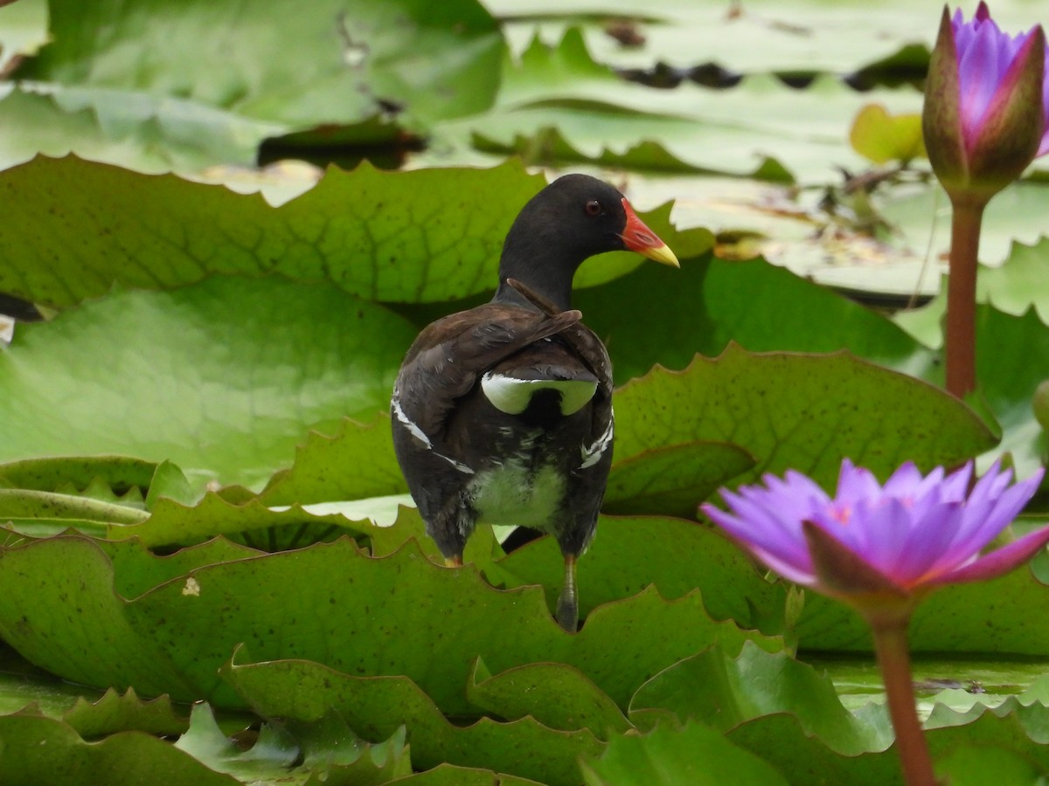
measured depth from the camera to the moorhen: 994 mm
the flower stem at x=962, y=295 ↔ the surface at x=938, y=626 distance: 211 mm
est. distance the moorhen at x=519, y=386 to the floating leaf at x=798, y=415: 184 mm
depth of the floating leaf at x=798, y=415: 1105 mm
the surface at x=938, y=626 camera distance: 1042 mm
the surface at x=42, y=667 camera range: 993 mm
